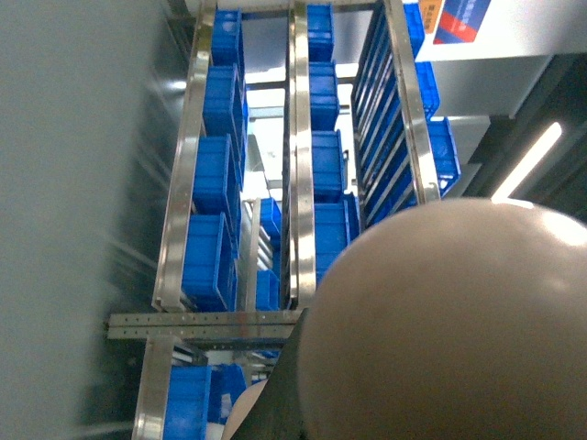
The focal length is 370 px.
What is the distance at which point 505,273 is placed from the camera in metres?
0.061

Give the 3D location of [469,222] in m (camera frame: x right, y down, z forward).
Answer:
(0.031, -0.001, 0.069)

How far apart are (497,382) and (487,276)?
0.054ft

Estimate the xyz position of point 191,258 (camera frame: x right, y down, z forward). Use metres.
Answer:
(-0.476, 0.119, 1.570)

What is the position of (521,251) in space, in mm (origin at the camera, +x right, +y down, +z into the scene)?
(37, 4, 63)

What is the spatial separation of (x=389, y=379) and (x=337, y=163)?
67.58 inches

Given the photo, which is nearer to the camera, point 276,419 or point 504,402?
point 504,402

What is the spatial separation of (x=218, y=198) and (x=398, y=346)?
1.705 meters

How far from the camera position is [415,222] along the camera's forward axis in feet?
0.240

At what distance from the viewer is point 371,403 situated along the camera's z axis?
0.060m

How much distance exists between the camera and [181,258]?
1541 mm

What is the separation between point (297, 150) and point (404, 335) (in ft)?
5.635

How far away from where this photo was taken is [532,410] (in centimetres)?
5.4

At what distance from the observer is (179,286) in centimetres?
149.3

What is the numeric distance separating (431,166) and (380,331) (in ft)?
5.561

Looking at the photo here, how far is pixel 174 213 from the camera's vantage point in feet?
5.310

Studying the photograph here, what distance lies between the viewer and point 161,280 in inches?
58.44

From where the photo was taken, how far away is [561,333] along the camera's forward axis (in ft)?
0.185
